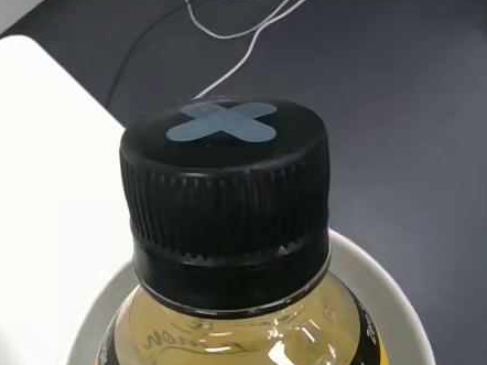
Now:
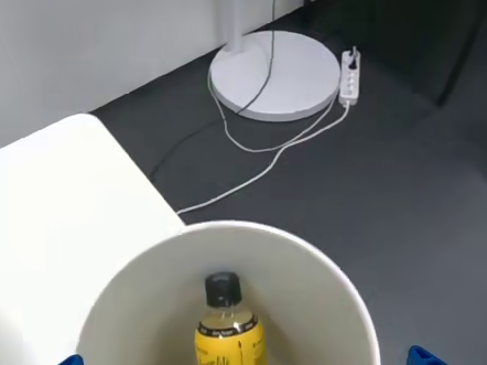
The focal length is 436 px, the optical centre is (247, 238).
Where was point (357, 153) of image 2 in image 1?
[344, 25]
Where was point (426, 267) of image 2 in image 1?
[428, 148]
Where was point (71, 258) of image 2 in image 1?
[41, 228]
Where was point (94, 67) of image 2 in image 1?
out of view
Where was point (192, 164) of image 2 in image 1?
[159, 63]
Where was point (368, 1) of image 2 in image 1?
out of view
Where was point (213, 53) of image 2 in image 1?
out of view
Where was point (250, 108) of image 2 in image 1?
out of view
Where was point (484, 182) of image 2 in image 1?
out of view
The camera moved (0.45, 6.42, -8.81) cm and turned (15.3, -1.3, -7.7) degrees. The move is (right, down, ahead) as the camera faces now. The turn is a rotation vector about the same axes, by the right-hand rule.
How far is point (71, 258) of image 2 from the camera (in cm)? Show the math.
Match in image 1: (41, 228)
Lens distortion: small
Corrected for the turn = (41, 228) rotated by (-15.3, 1.3, 7.7) degrees = (44, 318)
Shift in y = 318 - 258 = 60 px
Pixels from centre = 318 - 238 = 80 px
Depth = (focal length × move down - pixels from centre × move ahead) / shift = (436 × 6.42 - 80 × (-8.81)) / 60 = (2799.12 - (-704.8)) / 60 = 3503.92 / 60 = 58.4 cm
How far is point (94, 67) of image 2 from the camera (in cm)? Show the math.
Match in image 1: out of view, so can't triangulate
Depth ≈ 165.4 cm
